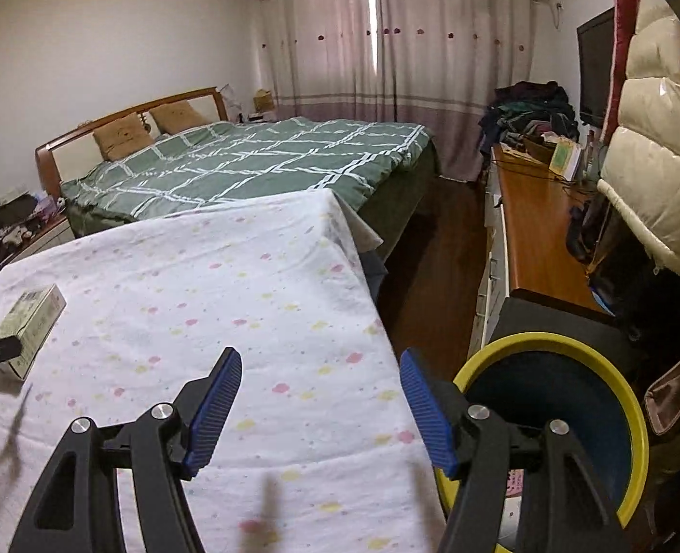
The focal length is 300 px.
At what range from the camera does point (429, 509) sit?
10.7cm

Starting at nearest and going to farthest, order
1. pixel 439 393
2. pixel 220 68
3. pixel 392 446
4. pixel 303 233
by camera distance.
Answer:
pixel 439 393 → pixel 392 446 → pixel 303 233 → pixel 220 68

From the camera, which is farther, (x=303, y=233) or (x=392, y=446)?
(x=303, y=233)

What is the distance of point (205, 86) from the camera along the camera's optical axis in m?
2.366

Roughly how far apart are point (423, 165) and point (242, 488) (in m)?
1.755

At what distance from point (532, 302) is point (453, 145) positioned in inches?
96.63

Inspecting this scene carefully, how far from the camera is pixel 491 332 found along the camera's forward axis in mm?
600

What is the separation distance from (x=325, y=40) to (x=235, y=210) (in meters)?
3.114

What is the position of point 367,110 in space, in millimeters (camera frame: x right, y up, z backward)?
(295, 1663, -2644)

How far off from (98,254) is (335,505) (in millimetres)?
382

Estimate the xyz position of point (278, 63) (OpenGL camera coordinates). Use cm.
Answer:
(-64.1, 239.2, -265.9)

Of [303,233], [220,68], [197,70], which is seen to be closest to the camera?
[303,233]

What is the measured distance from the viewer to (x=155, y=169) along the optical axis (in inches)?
57.18

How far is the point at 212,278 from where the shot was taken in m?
0.258

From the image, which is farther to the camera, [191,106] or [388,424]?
[191,106]

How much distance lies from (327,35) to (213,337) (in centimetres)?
329.4

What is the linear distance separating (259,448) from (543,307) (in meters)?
0.575

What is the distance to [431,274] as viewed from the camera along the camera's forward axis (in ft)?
5.203

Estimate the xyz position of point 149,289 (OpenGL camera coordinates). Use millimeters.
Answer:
(-186, -13, -248)

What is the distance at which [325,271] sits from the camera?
251 mm

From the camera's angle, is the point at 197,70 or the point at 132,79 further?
the point at 197,70

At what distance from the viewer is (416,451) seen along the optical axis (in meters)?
0.135

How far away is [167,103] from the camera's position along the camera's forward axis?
79.92 inches
